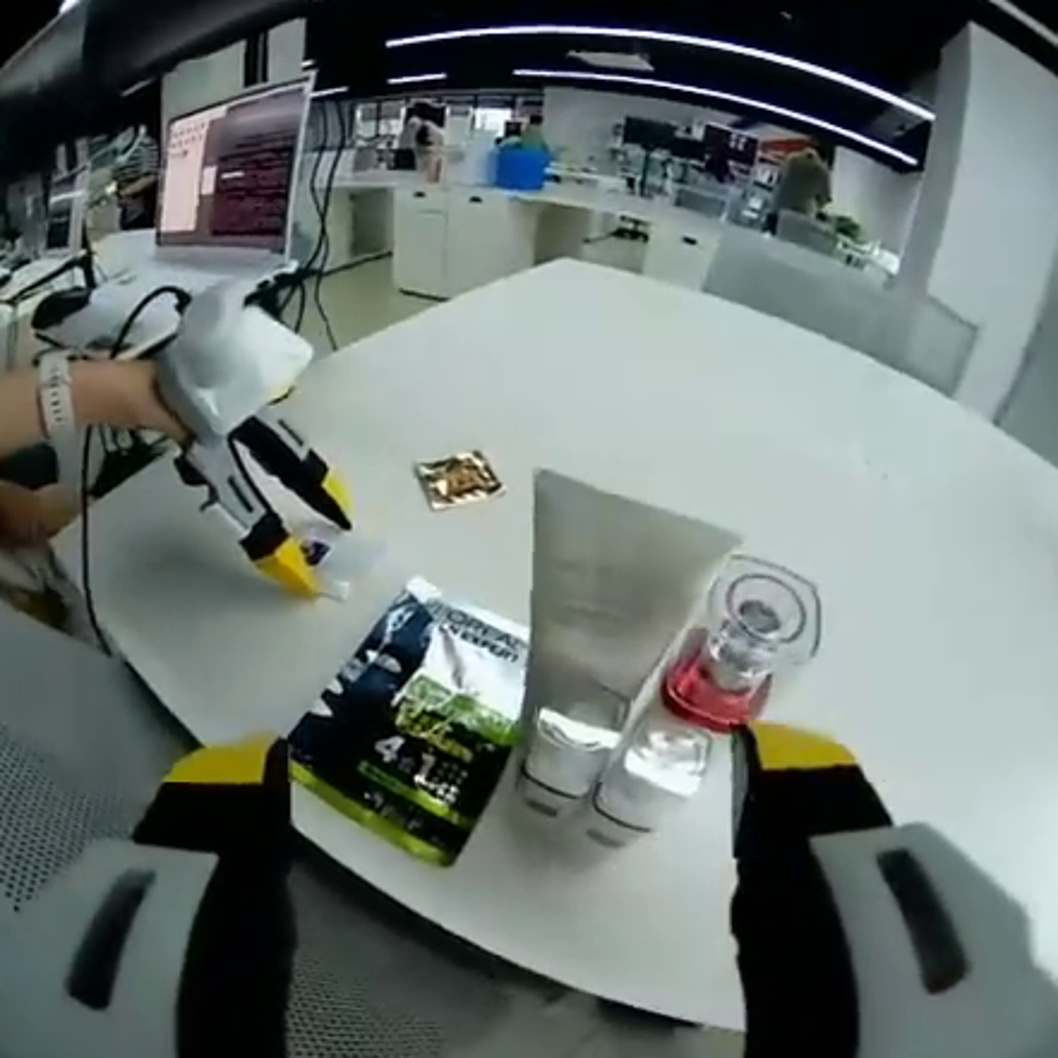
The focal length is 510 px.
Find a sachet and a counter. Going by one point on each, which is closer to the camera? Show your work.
Sachet: pixel (457, 481), depth ≈ 42.8 cm
Counter: pixel (903, 490), depth ≈ 48.3 cm
Comparison: 42.8 < 48.3
Closer to the camera: sachet
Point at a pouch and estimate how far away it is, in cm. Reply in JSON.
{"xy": [423, 711], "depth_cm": 26.7}
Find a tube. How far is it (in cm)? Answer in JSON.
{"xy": [596, 634], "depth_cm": 15.7}
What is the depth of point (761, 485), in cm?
45.8
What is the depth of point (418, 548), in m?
0.368
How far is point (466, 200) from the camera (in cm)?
238.6
